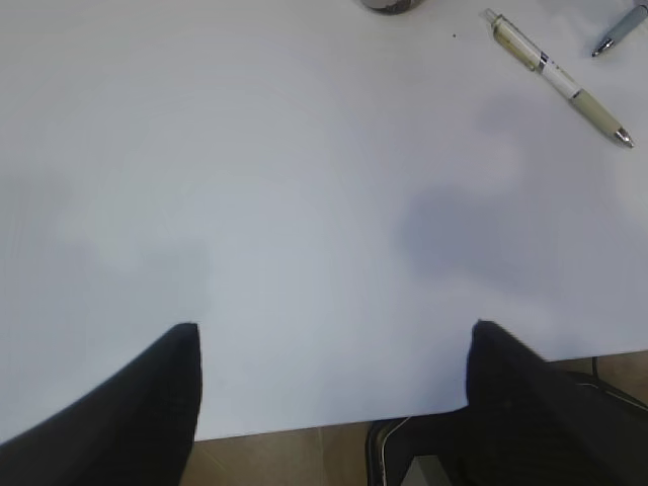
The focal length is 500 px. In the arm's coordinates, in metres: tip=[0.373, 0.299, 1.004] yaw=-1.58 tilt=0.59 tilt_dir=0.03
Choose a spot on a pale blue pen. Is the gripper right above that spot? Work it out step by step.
Pale blue pen: pixel (620, 34)
Spot straight below the gripper: (336, 345)
Error right in the picture ~ 0.214 m
Error up in the picture ~ 0.230 m
Picture right, in the arm's axes = (cos(yaw), sin(yaw)) = (cos(-1.58), sin(-1.58)) = (-0.009, -1.000)
Picture up, in the arm's axes = (-sin(yaw), cos(yaw)) = (1.000, -0.009)
Move = error right * picture right + error up * picture up = 0.214 * (-0.009, -1.000) + 0.230 * (1.000, -0.009) = (0.228, -0.216) m
New position = tip + move = (0.373, 0.299) + (0.228, -0.216) = (0.601, 0.083) m
Distance to move = sqrt(0.228**2 + (-0.216)**2) = 0.314 m
Lined up (within 0.02 m)? 0.314 >= 0.02, so no
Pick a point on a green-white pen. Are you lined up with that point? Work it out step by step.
Green-white pen: pixel (513, 41)
Spot straight below the gripper: (336, 345)
Error right in the picture ~ 0.134 m
Error up in the picture ~ 0.227 m
Picture right, in the arm's axes = (cos(yaw), sin(yaw)) = (cos(-1.58), sin(-1.58)) = (-0.009, -1.000)
Picture up, in the arm's axes = (-sin(yaw), cos(yaw)) = (1.000, -0.009)
Move = error right * picture right + error up * picture up = 0.134 * (-0.009, -1.000) + 0.227 * (1.000, -0.009) = (0.226, -0.136) m
New position = tip + move = (0.373, 0.299) + (0.226, -0.136) = (0.599, 0.163) m
Distance to move = sqrt(0.226**2 + (-0.136)**2) = 0.264 m
Lined up (within 0.02 m)? 0.264 >= 0.02, so no
